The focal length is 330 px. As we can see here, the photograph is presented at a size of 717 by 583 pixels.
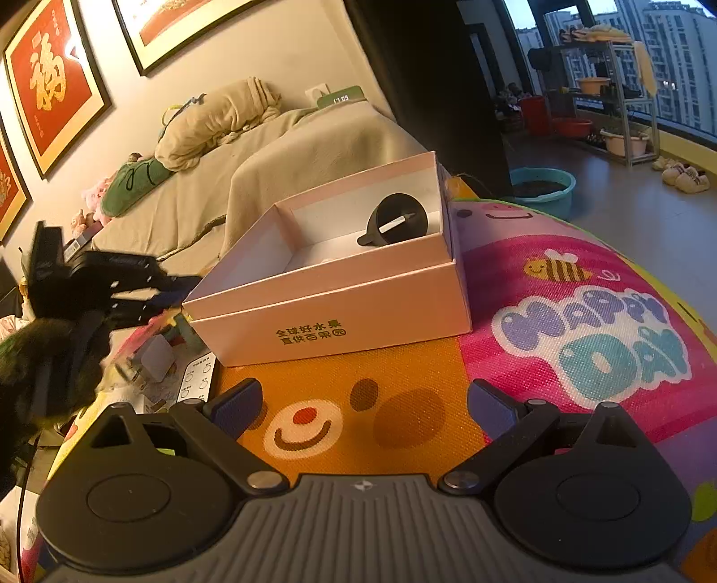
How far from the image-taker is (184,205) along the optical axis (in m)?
1.089

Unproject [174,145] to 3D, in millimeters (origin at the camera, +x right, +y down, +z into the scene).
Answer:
(-665, -548, 941)

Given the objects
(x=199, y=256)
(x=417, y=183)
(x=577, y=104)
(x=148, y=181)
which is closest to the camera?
(x=417, y=183)

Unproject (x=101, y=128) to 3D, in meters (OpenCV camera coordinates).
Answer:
(-1.260, -0.836, 1.066)

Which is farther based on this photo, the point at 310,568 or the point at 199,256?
the point at 199,256

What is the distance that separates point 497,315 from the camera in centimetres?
19.9

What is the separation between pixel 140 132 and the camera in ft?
3.634

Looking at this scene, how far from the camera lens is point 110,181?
1162 mm

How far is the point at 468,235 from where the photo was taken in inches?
11.51

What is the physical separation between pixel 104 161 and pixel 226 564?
1820 millimetres

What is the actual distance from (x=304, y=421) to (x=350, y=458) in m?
0.043

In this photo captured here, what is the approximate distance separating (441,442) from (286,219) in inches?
12.55

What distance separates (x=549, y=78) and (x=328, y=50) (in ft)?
6.427

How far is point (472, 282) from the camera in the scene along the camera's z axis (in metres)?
0.235

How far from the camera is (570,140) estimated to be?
6.396ft

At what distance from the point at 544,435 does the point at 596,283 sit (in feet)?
0.566

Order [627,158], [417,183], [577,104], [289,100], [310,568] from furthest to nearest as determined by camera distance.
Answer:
[577,104] > [627,158] > [289,100] > [417,183] > [310,568]

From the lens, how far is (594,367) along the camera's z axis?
0.141 metres

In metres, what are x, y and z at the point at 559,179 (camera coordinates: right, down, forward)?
(0.872, -0.546, 1.233)

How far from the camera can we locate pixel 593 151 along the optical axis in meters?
1.681

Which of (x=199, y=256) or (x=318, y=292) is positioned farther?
(x=199, y=256)

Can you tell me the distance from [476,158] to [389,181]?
74.0cm

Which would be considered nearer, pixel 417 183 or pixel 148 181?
pixel 417 183
